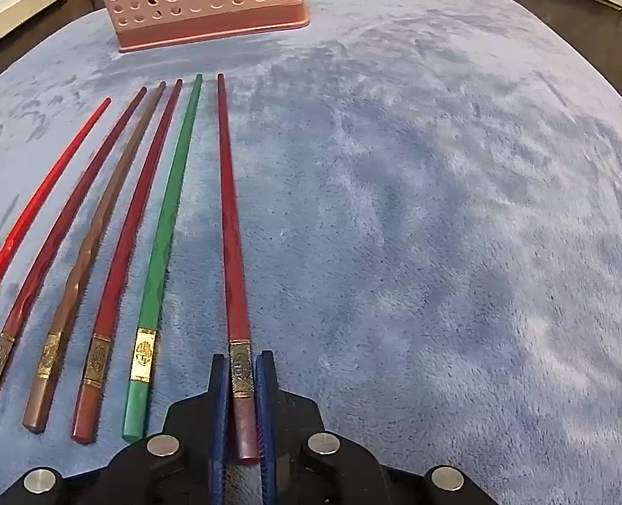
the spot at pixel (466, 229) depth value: 0.155 m
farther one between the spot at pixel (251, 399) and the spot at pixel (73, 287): the spot at pixel (73, 287)
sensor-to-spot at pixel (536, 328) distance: 0.126 m
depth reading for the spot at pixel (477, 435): 0.105 m
